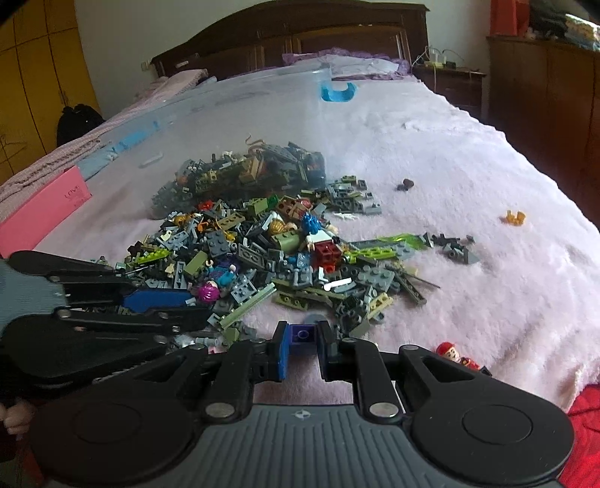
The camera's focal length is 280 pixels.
- the square purple brick near column 302, row 335 camera distance: 5.0 inches
- distant one of the point at column 421, row 64, the point at column 520, row 125: the point at column 421, row 64
- the point at column 83, row 368 distance from lens: 3.1 inches
- closer to viewer the point at column 136, row 139 vs the point at column 471, row 68: the point at column 136, row 139
- the point at column 410, row 79 camera range: 43.3 inches
- the point at column 472, row 68 distance from lens: 48.0 inches
- estimated 3D distance, the point at column 136, row 139 to the square purple brick near column 302, row 335: 11.2 inches
